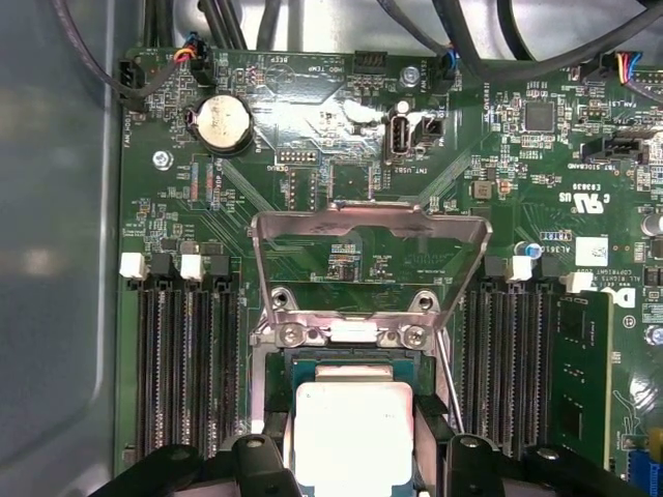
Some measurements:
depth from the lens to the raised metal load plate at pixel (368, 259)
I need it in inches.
Looks like 6.3 inches.
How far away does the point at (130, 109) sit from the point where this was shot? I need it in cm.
The camera is 15.4 centimeters from the point at (130, 109).
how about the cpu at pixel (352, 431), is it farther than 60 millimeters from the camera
yes
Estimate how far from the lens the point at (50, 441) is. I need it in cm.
About 12.4 centimeters from the camera.
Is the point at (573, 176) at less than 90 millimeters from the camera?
no
